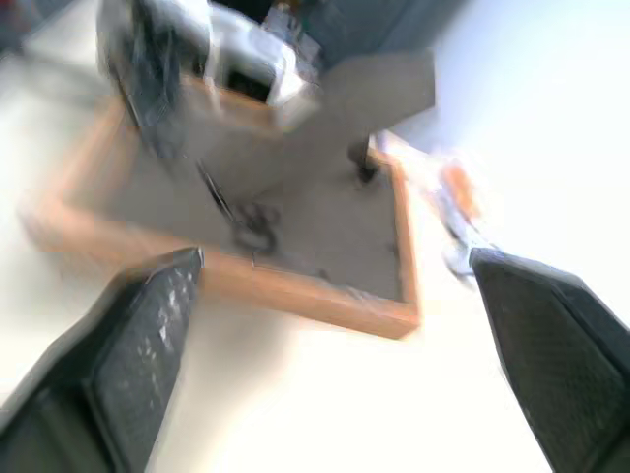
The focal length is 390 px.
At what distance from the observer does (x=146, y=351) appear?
0.067m

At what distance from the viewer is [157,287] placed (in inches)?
2.85

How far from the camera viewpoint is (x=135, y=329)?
0.208ft

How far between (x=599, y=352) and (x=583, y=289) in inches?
0.52

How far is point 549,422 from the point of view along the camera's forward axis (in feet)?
0.230

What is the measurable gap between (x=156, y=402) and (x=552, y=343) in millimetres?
72

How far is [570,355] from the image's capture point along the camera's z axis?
0.065 meters

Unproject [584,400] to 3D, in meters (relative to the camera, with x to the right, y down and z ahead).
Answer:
(0.044, 0.026, 0.062)

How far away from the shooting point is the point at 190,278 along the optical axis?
90mm

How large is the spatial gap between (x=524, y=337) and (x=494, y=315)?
1.3 centimetres

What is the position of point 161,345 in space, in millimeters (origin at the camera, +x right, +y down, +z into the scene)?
(-28, 21, 73)

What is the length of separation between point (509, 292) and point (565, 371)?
0.069 feet

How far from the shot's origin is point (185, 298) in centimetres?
8.7

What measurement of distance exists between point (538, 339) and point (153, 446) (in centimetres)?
7.4

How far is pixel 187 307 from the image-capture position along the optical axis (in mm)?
87

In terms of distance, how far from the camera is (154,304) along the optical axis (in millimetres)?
70

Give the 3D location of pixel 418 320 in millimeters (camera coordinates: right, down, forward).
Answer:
(55, 43, 195)
